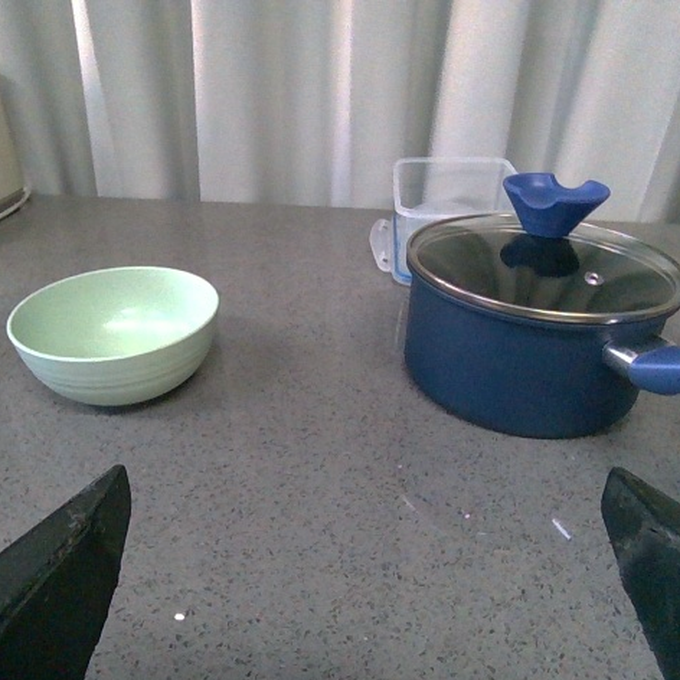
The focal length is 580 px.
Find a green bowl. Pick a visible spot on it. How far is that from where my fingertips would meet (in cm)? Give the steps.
Where the fingertips would meet: pixel (354, 481), depth ≈ 10.0 cm
Green bowl: pixel (111, 337), depth ≈ 43.7 cm
Forward = object depth - fingertip depth = 43.7 - 10.0 = 33.7 cm
Right of the fingertips ≈ -15.8 cm
Down from the fingertips ≈ -3.4 cm
Total distance = √(forward² + right² + down²) = √(33.7² + (-15.8)² + (-3.4)²) = 37.4 cm
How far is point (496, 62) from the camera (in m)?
0.644
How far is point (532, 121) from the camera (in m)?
0.698
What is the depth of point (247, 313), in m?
0.504
